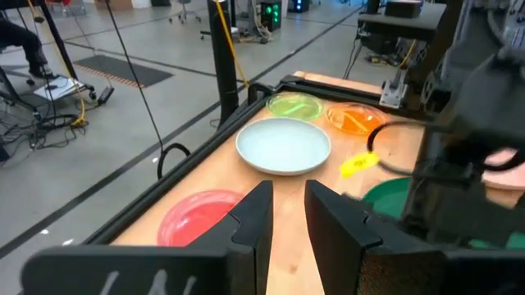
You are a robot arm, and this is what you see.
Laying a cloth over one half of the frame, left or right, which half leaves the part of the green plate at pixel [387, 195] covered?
right
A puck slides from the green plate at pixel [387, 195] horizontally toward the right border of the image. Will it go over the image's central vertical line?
no
